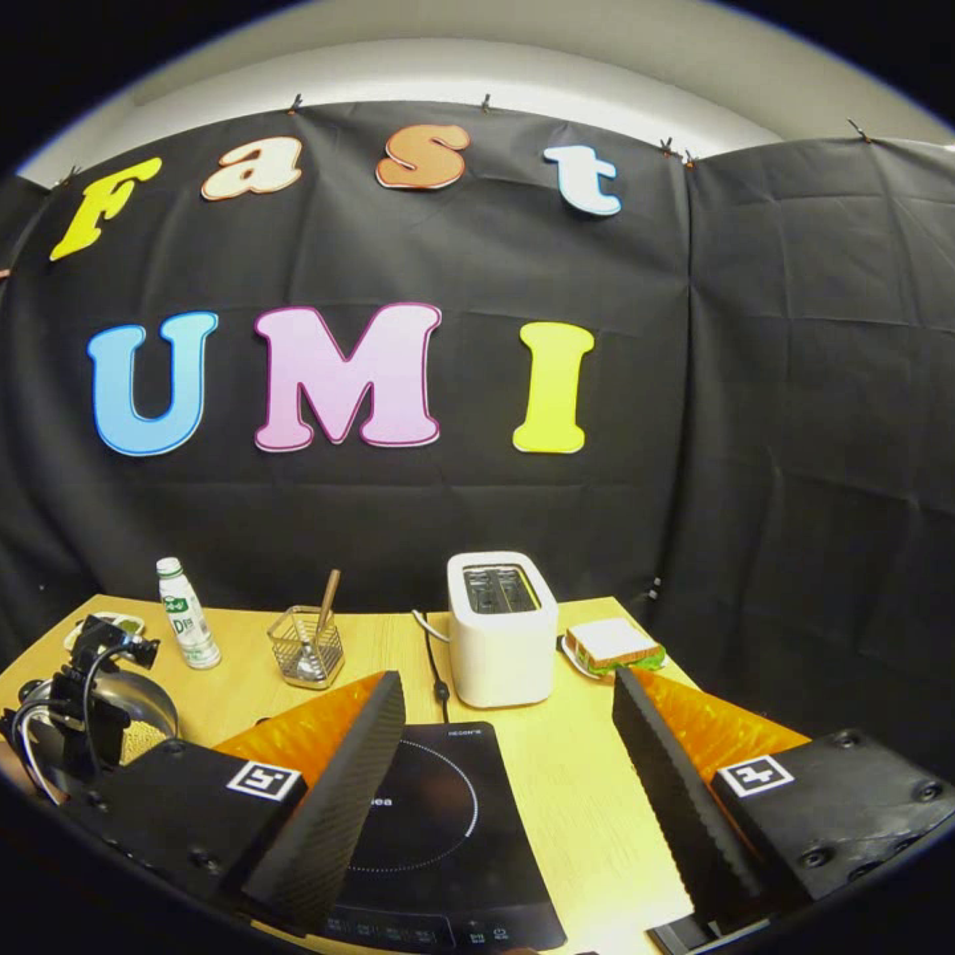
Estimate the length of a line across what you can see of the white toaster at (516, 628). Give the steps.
True size ≈ 12.3 cm
Endpoints: (450, 630), (556, 628)
Size in pixels = √((556 − 450)² + (630 − 628)²) = 106 px
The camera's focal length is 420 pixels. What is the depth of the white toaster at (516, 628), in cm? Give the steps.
Distance = focal length × true size / size in pixels = 420 × 12.3 / 106 = 48.7 cm
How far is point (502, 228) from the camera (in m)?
0.79
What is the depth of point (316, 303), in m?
0.72
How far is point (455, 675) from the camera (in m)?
0.50
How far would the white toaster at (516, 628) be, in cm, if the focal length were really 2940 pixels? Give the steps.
Distance = focal length × true size / size in pixels = 2940 × 12.3 / 106 = 341.2 cm
